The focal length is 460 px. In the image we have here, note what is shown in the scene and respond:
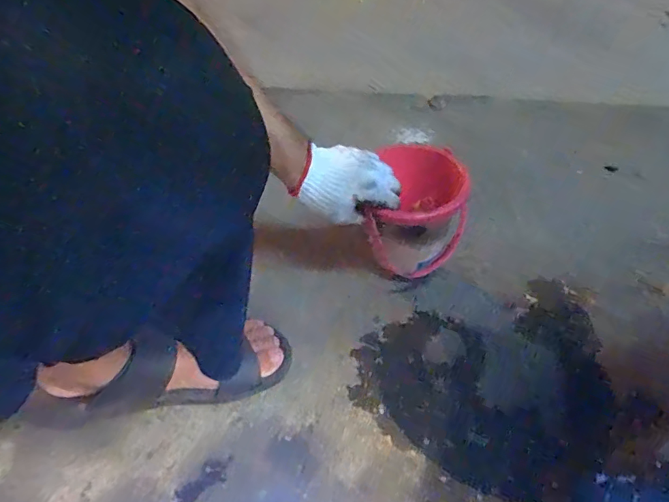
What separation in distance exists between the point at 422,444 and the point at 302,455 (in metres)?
0.127

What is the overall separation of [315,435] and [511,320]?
0.311m

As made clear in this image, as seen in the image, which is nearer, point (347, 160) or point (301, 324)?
point (347, 160)

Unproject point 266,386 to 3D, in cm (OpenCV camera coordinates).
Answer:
(-7.3, 15.4, 53.3)

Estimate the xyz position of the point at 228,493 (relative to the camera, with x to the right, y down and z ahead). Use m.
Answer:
(-0.098, 0.232, 0.455)

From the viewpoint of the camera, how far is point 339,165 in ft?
1.666

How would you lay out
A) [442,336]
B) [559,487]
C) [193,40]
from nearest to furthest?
[193,40]
[559,487]
[442,336]

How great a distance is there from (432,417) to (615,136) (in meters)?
0.876

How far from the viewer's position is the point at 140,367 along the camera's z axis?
48.2cm

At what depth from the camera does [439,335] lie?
603mm

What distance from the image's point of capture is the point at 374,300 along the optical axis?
2.102 ft

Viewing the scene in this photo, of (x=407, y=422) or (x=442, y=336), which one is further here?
(x=442, y=336)

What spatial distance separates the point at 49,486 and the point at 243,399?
18.4 cm

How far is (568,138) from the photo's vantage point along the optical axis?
42.35 inches

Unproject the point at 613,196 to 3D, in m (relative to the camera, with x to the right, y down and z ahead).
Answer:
(0.645, -0.123, 0.987)

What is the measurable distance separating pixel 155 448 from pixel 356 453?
20.3cm

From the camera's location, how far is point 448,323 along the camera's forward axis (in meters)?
0.617

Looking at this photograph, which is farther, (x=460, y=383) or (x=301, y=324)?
(x=301, y=324)

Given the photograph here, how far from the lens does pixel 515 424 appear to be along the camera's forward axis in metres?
0.503

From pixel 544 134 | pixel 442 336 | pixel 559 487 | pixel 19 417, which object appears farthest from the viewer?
pixel 544 134

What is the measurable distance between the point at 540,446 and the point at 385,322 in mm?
235

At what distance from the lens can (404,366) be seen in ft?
1.849

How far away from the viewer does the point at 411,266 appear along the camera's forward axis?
0.602 meters
